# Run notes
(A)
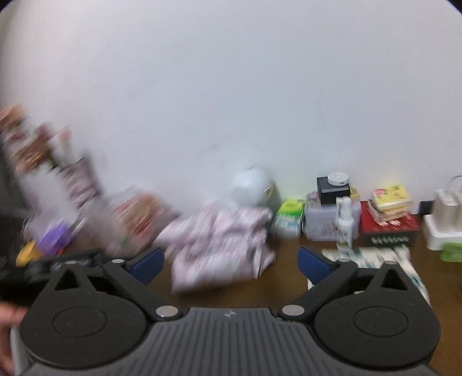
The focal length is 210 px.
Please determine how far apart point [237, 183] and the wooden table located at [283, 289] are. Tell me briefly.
About 19.7 cm, straight-line.
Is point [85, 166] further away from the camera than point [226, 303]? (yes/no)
yes
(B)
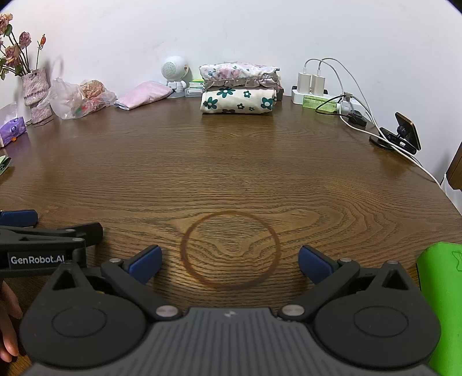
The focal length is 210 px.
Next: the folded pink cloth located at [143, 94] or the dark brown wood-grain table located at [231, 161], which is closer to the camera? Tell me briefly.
Going with the dark brown wood-grain table.
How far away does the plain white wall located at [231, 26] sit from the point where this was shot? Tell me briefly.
The depth is 48.9 cm.
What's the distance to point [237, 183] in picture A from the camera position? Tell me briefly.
Point [237, 183] in picture A sits about 38.5 cm away.
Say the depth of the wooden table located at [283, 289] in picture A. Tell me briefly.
29.2 cm from the camera.
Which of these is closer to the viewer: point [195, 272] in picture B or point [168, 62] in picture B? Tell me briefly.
Point [195, 272] in picture B, it seems.
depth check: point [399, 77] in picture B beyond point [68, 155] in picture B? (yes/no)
yes
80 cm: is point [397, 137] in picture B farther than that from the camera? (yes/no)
no
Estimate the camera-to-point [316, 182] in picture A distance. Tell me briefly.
The depth is 38.8 cm.
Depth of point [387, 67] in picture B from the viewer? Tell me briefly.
I'd estimate 46.9 cm.
